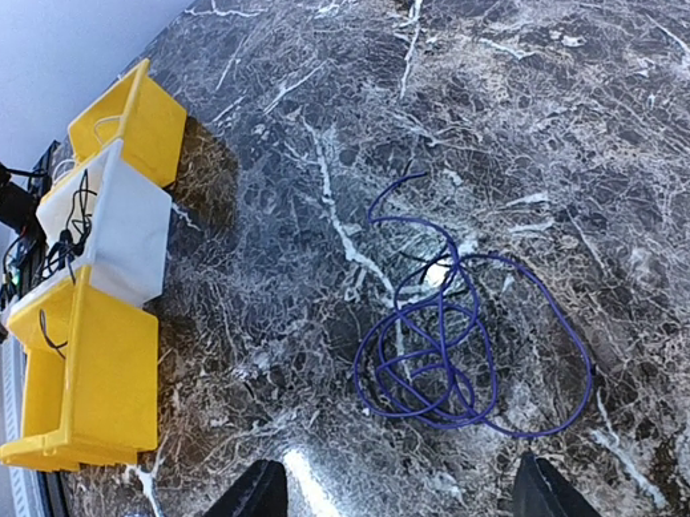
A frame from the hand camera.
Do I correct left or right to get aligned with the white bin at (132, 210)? left
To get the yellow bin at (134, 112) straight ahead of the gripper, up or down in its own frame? up
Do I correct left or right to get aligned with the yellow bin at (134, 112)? left
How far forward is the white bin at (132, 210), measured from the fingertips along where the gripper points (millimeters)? 237
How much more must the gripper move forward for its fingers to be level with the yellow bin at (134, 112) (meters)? 0.305
